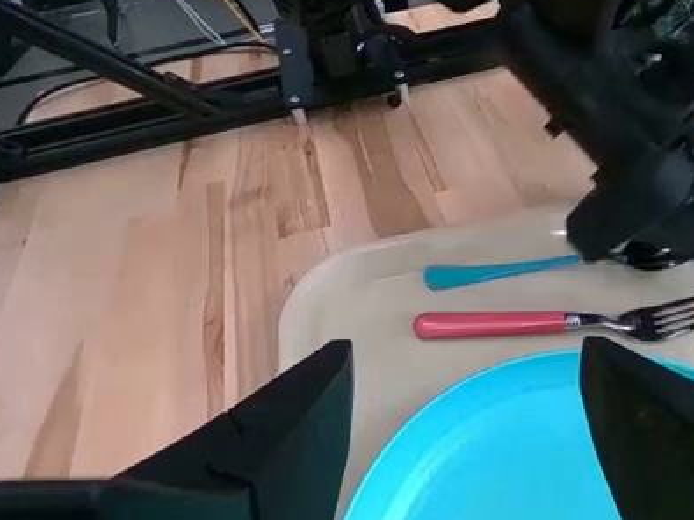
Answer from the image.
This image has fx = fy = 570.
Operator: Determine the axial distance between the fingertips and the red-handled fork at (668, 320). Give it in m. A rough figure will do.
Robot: 0.22
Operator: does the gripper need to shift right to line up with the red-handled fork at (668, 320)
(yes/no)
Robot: yes
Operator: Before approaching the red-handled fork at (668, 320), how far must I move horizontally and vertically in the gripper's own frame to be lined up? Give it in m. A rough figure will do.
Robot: right 0.14, then down 0.10
